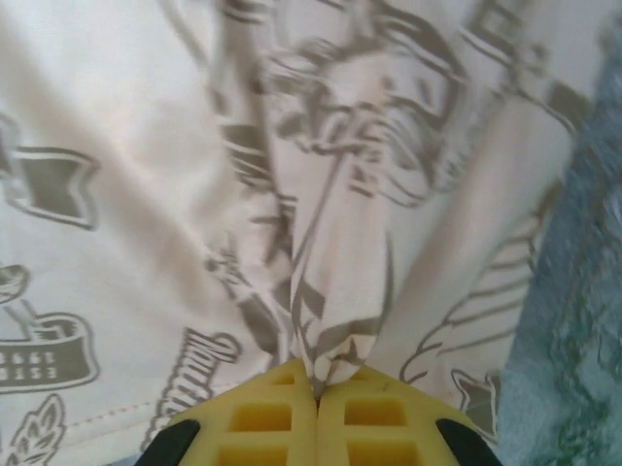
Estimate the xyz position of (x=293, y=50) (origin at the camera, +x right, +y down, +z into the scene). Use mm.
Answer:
(-5, -48, 99)

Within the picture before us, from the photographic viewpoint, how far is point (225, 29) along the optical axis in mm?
94

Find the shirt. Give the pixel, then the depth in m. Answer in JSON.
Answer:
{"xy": [194, 195], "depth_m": 0.110}

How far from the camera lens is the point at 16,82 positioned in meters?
0.097

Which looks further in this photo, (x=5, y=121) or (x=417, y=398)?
(x=5, y=121)

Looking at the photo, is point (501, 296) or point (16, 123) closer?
point (16, 123)

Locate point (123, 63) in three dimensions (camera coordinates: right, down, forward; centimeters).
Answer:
(-4.9, -4.4, 9.8)

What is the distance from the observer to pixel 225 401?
0.230 ft

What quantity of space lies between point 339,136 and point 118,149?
6.2 centimetres

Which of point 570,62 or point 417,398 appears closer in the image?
point 417,398

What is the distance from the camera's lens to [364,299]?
93mm

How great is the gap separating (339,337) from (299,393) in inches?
0.86

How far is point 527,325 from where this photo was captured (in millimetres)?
136

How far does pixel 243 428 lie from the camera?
0.235ft

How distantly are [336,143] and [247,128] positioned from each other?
0.025 metres

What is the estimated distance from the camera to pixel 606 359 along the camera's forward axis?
0.144m

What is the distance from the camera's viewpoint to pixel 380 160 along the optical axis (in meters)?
0.103

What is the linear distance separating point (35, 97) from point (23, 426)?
10.9 centimetres
